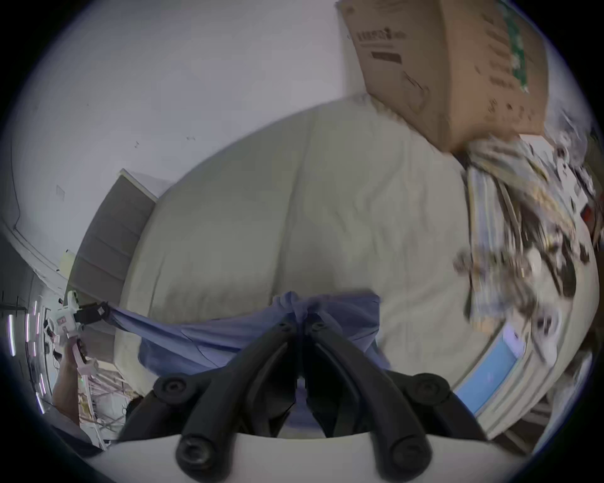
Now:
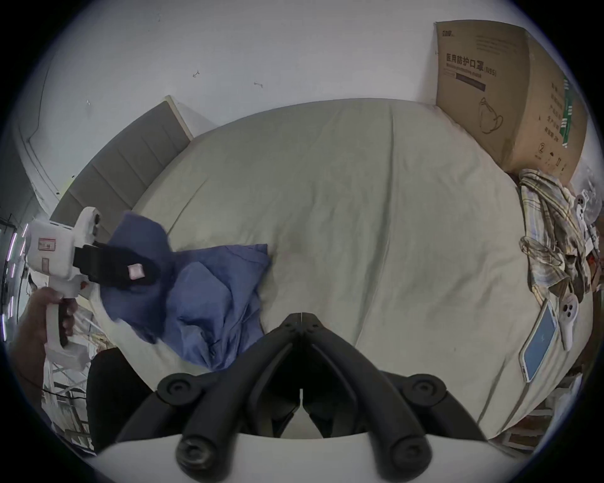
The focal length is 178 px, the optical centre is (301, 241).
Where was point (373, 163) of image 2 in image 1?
[274, 212]
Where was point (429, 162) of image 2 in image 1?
[334, 185]
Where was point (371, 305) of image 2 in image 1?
hidden
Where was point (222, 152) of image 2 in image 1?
[175, 220]
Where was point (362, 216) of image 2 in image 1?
[258, 280]
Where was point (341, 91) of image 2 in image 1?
[265, 115]
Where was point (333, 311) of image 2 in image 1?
hidden
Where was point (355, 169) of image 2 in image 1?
[259, 225]
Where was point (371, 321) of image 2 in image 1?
hidden
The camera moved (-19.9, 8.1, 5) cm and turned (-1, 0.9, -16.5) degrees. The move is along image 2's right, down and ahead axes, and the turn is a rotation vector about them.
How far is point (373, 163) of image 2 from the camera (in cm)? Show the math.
Same point in image 1: (274, 212)
Lens distortion: too large to triangulate
Estimated depth: about 34.3 cm
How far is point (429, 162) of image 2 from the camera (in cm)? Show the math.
Same point in image 1: (334, 185)
Lens distortion: too large to triangulate
Estimated depth: about 31.6 cm
